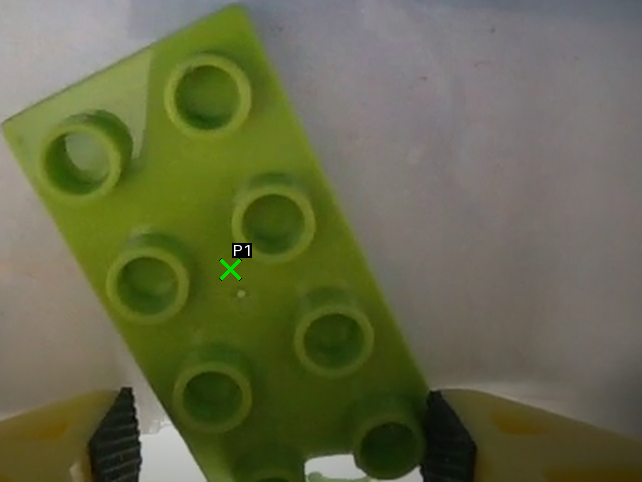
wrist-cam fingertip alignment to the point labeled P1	6 millimetres left; 23 millimetres up
